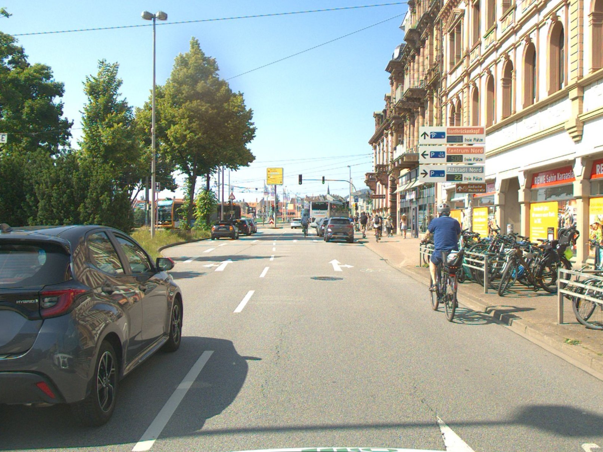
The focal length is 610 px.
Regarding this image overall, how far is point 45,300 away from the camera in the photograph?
13.0 ft

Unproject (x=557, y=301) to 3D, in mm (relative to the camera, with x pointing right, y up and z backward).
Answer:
(4560, -1275, -10721)

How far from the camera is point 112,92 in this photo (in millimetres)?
22946

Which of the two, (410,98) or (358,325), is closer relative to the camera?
(358,325)

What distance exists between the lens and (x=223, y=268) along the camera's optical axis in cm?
1829

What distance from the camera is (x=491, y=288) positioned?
12682 millimetres

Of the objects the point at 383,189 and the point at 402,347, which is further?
the point at 383,189

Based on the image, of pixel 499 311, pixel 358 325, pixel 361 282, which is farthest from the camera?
pixel 361 282

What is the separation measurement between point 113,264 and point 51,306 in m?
1.29

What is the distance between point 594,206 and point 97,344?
646 inches

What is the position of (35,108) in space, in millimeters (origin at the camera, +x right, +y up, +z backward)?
(-19307, 8139, -44771)

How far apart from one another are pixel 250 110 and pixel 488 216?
23.2 m

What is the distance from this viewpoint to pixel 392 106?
2101 inches

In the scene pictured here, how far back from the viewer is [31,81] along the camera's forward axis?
151 feet

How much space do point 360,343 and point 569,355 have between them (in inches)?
95.7

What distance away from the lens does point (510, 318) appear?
30.6 feet

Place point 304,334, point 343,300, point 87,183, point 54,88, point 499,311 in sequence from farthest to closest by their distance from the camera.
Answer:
point 54,88
point 87,183
point 343,300
point 499,311
point 304,334

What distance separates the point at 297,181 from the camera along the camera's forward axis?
72.6 meters

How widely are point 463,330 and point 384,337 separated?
1391 mm

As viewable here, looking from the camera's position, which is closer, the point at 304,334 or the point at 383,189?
the point at 304,334

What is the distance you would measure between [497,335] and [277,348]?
3075 mm

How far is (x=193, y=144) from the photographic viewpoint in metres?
41.1

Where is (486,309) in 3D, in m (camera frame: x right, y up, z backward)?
(3.23, -1.39, -10.54)
